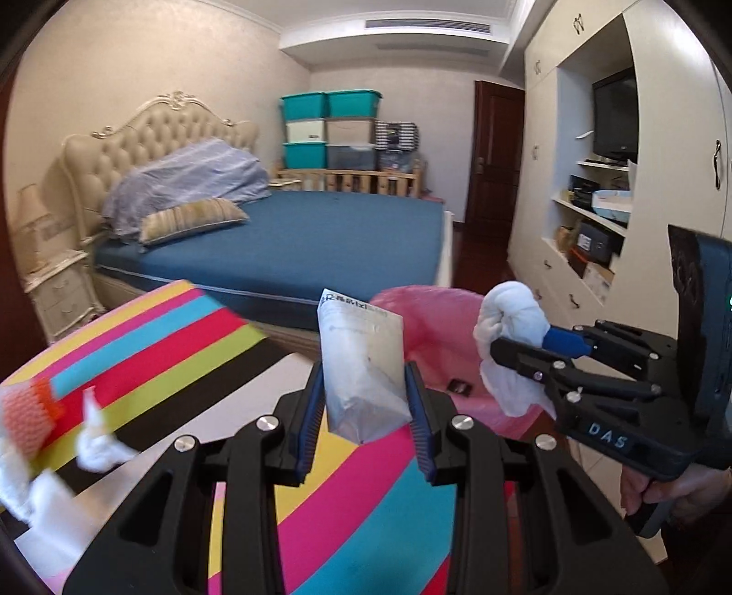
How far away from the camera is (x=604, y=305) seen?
0.79 m

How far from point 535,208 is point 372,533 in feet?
7.34

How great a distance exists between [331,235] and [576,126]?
67.87 inches

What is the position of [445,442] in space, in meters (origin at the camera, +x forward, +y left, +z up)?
(0.073, -0.023, -0.042)

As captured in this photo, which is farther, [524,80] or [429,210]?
[524,80]

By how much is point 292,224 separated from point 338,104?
2.34m

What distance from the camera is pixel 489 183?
10.534 ft

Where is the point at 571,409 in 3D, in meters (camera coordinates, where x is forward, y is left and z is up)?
(0.093, -0.090, -0.048)

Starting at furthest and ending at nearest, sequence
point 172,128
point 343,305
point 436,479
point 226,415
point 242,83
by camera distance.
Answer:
point 242,83 → point 172,128 → point 226,415 → point 343,305 → point 436,479

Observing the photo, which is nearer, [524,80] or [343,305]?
[343,305]

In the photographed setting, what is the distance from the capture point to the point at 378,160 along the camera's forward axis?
9.525 ft

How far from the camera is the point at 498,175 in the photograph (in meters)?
3.12

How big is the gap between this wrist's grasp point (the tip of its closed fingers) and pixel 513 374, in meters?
0.10

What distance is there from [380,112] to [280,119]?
1.39m

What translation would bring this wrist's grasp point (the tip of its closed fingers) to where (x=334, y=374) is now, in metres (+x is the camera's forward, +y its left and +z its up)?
(-0.032, 0.011, 0.008)

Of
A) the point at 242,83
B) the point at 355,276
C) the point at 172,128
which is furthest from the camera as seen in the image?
the point at 242,83

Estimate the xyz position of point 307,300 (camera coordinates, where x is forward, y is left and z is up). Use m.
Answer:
(0.786, 0.167, -0.001)

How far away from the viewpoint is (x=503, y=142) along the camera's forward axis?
2.89 m

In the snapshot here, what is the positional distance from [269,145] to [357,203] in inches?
78.09

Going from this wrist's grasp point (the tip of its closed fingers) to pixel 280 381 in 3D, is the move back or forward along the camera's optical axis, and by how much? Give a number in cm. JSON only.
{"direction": "forward", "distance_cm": 13.6}

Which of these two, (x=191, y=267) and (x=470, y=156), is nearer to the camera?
(x=191, y=267)

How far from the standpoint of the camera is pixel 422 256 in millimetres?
959

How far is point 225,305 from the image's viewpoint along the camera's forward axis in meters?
0.88

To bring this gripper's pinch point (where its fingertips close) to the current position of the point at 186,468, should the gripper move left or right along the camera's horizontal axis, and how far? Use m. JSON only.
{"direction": "left", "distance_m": 0.046}

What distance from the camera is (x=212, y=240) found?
3.405ft

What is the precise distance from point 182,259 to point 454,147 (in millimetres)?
3568

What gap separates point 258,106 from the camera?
2.49 meters
